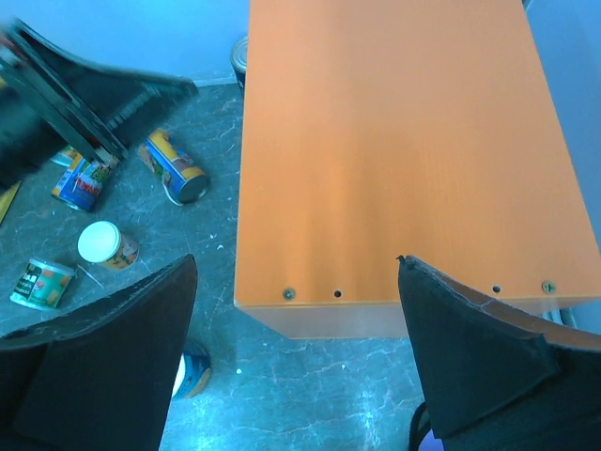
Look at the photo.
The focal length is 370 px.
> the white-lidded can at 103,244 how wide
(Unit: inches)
My estimate is 2.3 in.
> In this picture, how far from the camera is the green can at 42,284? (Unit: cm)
Its depth is about 56.6 cm.
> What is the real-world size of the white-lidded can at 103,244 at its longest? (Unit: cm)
I make the white-lidded can at 103,244 about 8.8 cm.
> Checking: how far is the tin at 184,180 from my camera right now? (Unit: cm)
About 60.3 cm from the camera.
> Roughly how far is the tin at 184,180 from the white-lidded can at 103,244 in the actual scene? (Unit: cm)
Close to 15.9 cm.
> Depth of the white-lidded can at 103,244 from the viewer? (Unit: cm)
56.6 cm, roughly.
